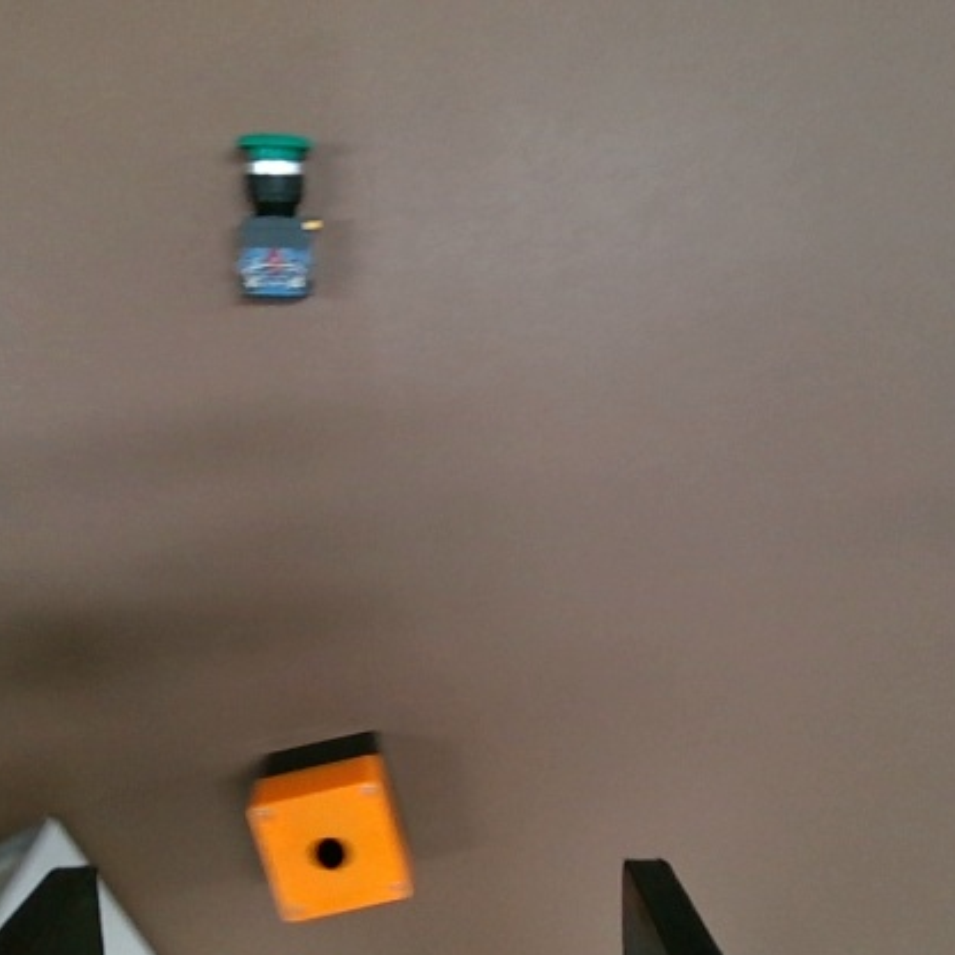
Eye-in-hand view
Input: I want to know the distance between the gripper fingertips and the orange box at [320, 809]. Reply in plain English.
Output: Distance from the fingertips to the orange box at [320, 809]: 0.346 m.
